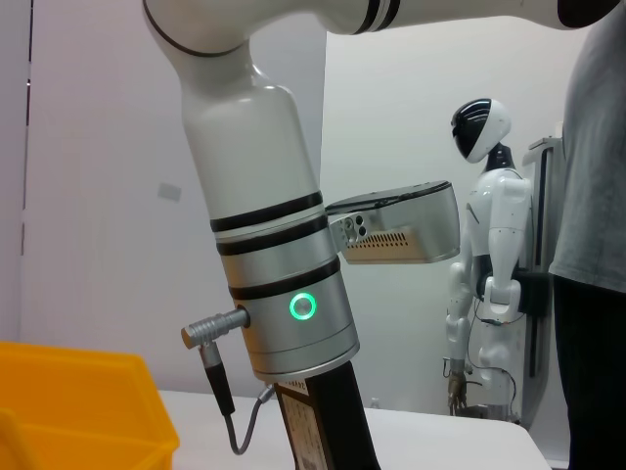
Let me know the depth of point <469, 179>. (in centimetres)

263

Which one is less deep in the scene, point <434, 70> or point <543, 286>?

point <543, 286>

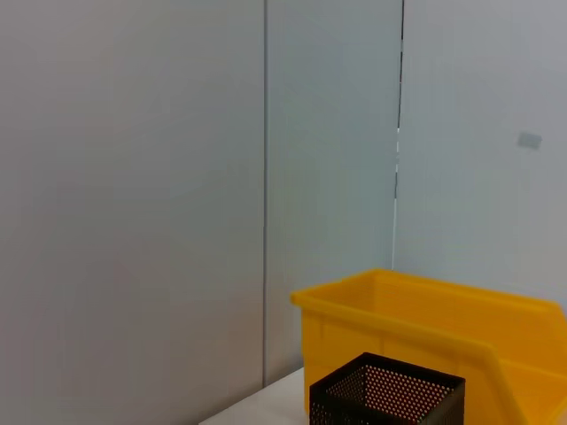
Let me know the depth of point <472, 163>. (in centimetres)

83

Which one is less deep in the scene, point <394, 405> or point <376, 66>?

point <394, 405>

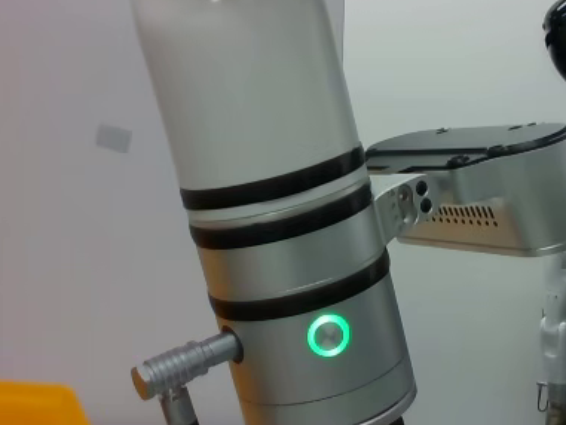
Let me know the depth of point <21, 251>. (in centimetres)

82

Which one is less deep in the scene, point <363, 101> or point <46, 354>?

point <46, 354>

